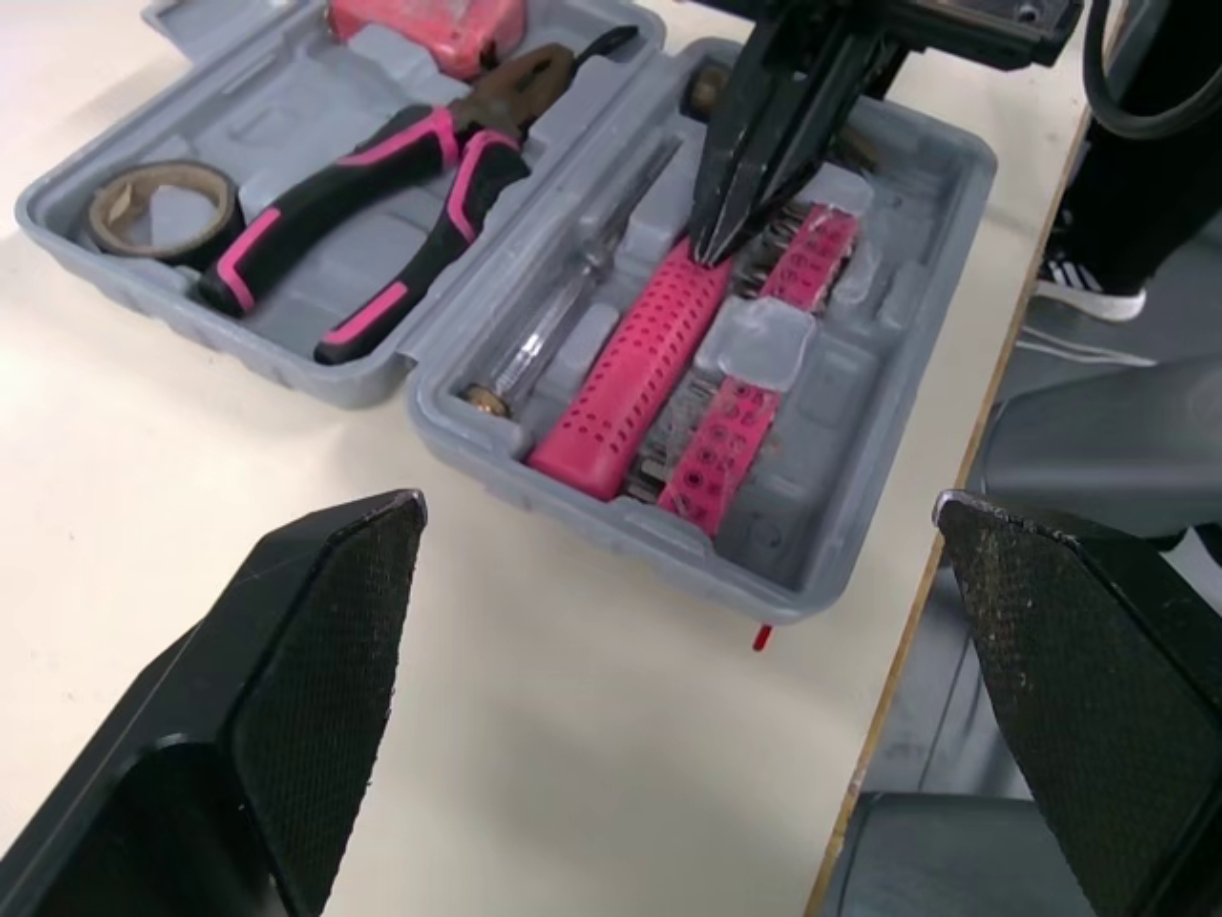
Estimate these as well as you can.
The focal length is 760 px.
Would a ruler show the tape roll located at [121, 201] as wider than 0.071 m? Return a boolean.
False
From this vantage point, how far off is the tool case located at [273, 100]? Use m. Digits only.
0.257
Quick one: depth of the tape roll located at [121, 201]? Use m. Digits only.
0.224
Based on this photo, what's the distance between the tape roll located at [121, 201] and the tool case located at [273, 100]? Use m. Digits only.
0.065
